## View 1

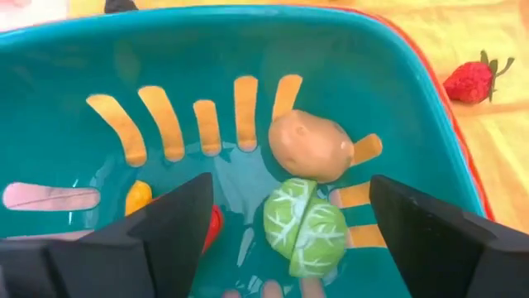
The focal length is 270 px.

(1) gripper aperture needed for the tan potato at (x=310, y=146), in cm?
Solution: 4.2
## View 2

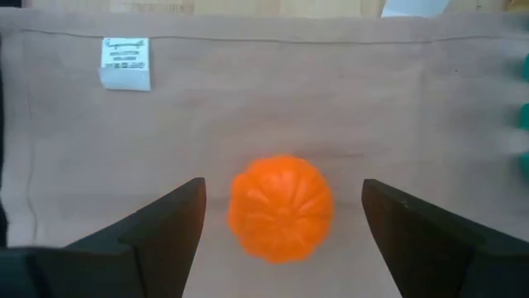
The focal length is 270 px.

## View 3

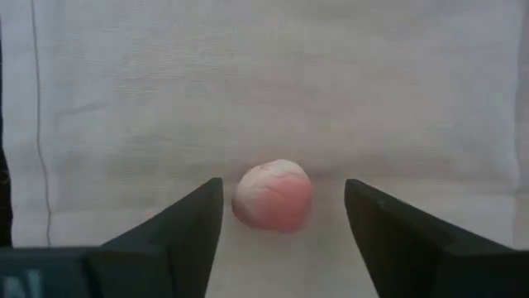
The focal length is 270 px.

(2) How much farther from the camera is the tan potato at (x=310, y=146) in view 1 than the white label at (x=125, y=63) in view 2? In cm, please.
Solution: 2.8
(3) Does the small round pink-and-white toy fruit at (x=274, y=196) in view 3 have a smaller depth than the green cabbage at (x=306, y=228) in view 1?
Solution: Yes.
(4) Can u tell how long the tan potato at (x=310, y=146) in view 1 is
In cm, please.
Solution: 6.1
